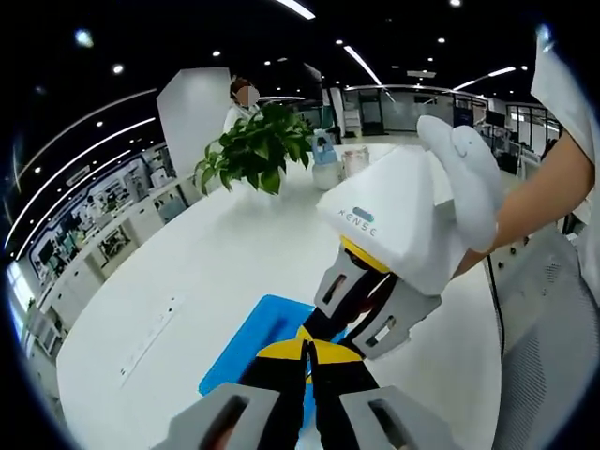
1. Looking at this photo, what's the depth of the spot at [153, 311]?
1. 69 mm 2. 32 mm 3. 151 mm 4. 330 mm
4.
2. Looking at this photo, what's the depth of the spot at [165, 289]?
1. 787 mm 2. 192 mm 3. 95 mm 4. 389 mm
4.
3. Looking at this photo, what's the depth of the spot at [155, 236]?
1. 691 mm 2. 1420 mm
1.
4. Looking at this photo, what's the depth of the spot at [367, 119]?
1. 3197 mm 2. 7202 mm 3. 4798 mm 4. 2130 mm
3.
